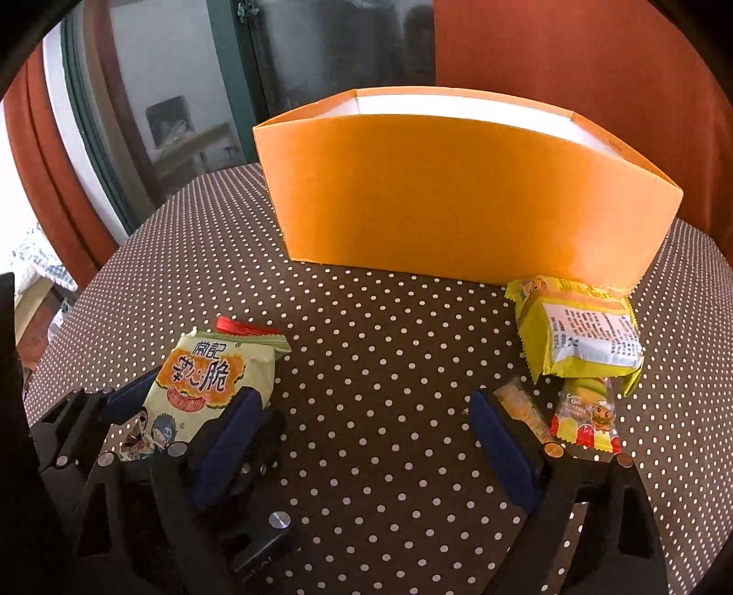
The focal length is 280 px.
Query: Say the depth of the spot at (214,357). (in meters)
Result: ~0.134 meters
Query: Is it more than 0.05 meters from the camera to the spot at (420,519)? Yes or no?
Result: yes
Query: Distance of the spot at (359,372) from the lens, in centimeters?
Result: ~15.7 centimeters
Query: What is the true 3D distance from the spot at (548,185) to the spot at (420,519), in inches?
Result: ~7.1 inches
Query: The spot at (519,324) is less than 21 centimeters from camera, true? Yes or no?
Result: yes
